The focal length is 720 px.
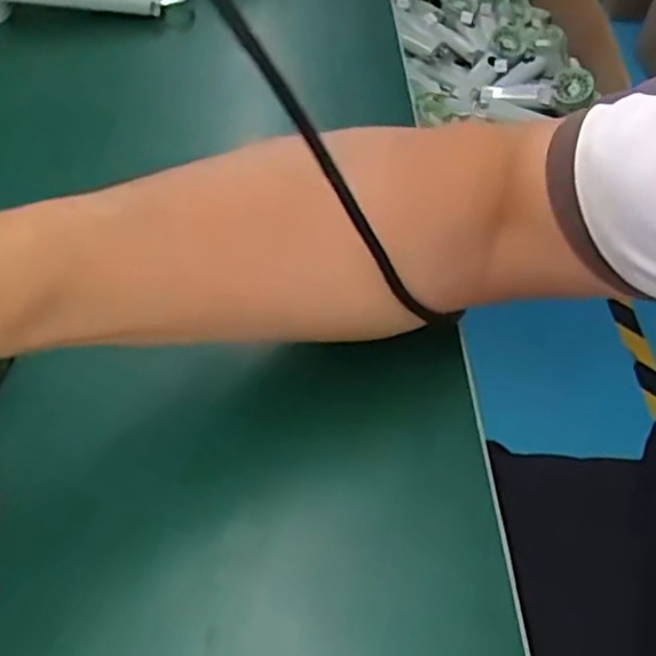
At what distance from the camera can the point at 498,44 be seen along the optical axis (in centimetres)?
123.7

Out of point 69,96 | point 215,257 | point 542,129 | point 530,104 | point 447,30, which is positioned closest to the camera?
point 215,257

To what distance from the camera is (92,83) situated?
64.3 centimetres

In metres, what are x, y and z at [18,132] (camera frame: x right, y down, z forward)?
(-0.289, -0.186, 0.685)

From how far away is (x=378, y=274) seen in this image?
28.8cm

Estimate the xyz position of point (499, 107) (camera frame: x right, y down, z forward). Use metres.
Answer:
(0.281, -0.362, 1.124)

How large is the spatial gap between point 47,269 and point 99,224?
0.021 meters

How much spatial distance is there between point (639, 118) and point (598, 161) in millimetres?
23

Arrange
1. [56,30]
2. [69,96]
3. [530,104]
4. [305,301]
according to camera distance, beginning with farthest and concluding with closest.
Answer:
1. [530,104]
2. [69,96]
3. [56,30]
4. [305,301]

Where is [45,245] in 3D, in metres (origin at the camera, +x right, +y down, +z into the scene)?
(-0.086, -0.026, 0.226)

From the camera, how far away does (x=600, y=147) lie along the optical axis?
27.6cm

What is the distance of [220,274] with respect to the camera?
0.257m

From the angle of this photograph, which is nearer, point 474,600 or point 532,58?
point 474,600

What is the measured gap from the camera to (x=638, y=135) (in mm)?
266

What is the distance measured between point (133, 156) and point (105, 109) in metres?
0.059

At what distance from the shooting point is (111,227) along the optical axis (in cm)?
23.6

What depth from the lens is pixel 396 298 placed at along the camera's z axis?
30.6 cm

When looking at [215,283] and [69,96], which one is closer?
[215,283]

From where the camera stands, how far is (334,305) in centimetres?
29.3

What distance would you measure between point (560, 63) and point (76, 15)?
2.931ft

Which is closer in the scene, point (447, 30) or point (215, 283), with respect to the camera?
point (215, 283)

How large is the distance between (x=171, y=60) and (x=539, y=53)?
0.815 meters

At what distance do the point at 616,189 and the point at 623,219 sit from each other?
12mm
